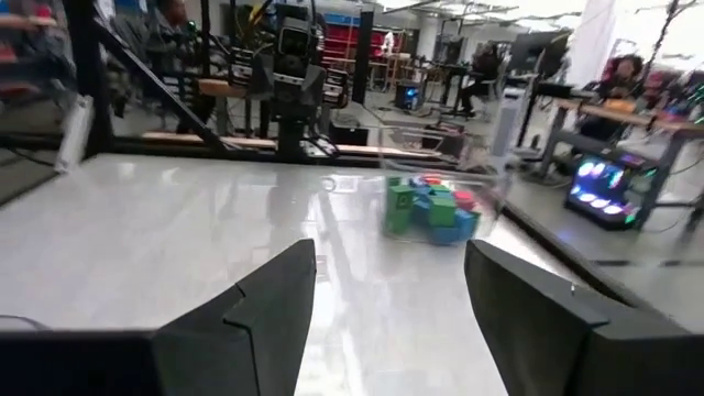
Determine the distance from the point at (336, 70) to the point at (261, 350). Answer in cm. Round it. That's roughly 58 centimeters.
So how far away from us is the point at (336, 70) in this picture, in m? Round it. Estimated at 0.59 meters.
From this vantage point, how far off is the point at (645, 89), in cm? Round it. 266 centimeters or so.
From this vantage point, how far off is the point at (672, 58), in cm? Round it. Around 276 centimeters.
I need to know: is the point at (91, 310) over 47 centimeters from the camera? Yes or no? No
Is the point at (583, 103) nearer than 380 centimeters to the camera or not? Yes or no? Yes
